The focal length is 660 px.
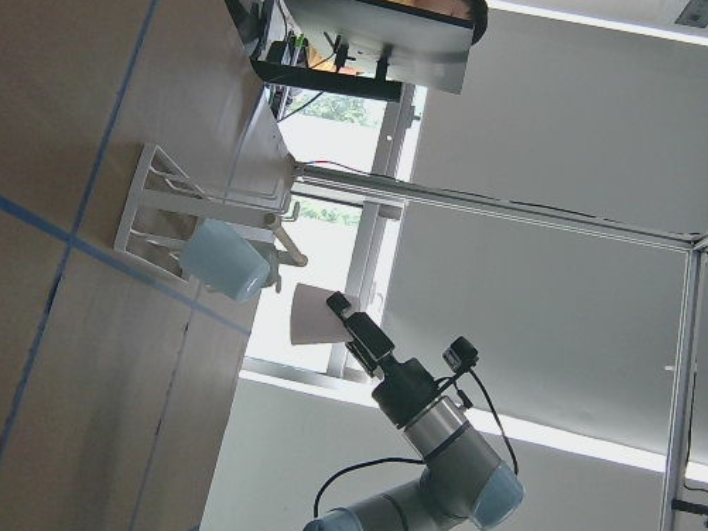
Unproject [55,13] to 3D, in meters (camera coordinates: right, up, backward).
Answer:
(-0.255, 0.216, -0.562)

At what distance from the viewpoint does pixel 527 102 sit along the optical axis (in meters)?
2.761

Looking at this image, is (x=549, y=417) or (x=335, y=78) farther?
(x=549, y=417)

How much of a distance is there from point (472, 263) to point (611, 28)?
120.7 cm

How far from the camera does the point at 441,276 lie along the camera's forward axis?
2618mm

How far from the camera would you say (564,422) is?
98.05 inches

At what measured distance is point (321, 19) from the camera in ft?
3.667

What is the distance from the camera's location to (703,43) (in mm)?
2720

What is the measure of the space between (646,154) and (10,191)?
2.629 meters

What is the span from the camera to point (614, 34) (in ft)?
9.069

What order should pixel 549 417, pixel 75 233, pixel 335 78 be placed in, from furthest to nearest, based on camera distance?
pixel 549 417 → pixel 335 78 → pixel 75 233

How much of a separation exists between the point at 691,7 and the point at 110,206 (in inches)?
96.57

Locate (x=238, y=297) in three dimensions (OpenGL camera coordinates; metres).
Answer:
(-0.132, -0.036, -0.754)

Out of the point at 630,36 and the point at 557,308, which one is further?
the point at 630,36

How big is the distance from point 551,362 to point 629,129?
103.5 cm

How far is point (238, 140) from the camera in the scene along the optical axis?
3.585 feet

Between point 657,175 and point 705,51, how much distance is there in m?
0.590

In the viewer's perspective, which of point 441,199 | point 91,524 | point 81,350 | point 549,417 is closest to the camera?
point 81,350

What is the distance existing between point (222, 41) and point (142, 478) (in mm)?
646

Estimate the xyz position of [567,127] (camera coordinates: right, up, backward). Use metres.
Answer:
(0.898, 0.580, -2.727)

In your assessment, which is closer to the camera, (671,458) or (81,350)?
(81,350)

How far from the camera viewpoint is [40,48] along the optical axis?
1.811 feet

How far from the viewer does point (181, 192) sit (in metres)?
0.894
